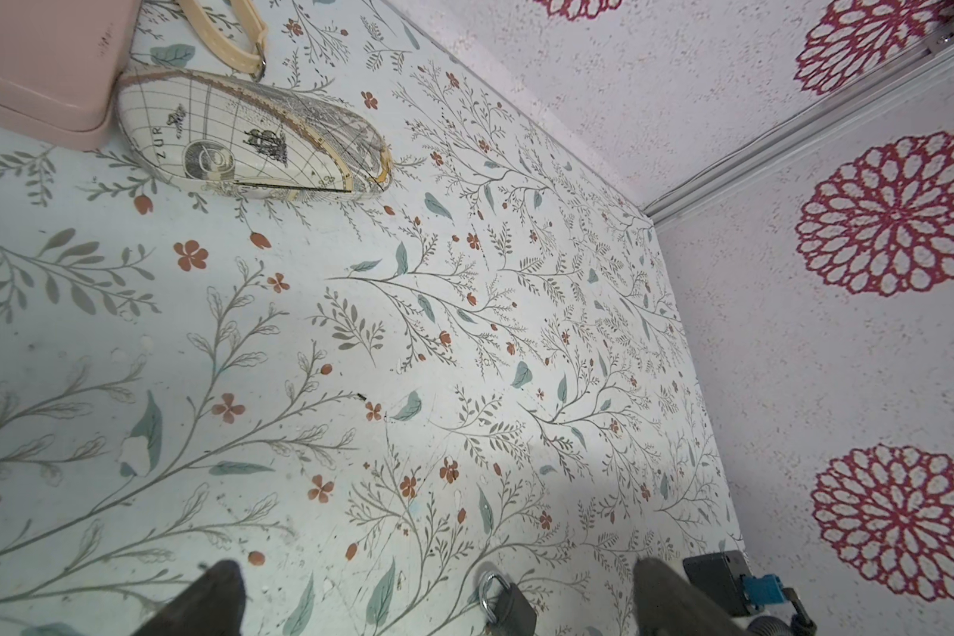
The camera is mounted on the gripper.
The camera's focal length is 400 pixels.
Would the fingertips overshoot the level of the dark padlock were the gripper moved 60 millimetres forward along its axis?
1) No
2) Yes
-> 1)
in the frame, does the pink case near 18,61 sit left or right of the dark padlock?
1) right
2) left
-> 2)
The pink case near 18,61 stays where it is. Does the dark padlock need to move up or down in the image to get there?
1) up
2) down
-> 1)
